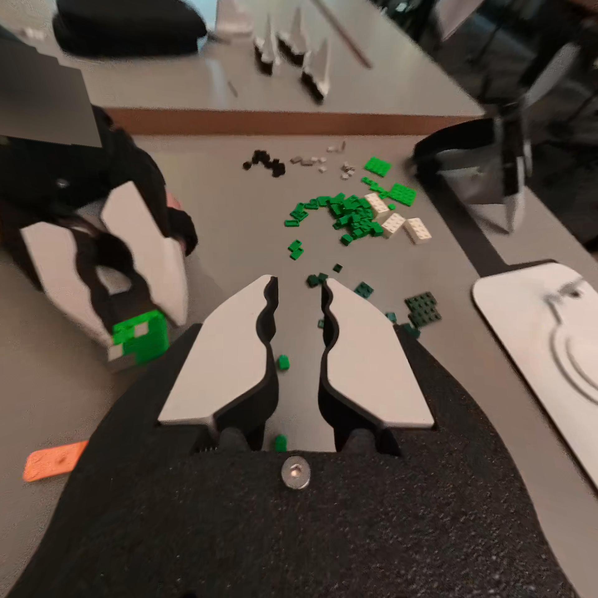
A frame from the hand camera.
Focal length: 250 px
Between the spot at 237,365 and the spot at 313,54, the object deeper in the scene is the spot at 313,54.
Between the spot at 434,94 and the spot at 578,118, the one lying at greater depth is the spot at 578,118.
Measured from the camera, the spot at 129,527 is 42mm away.
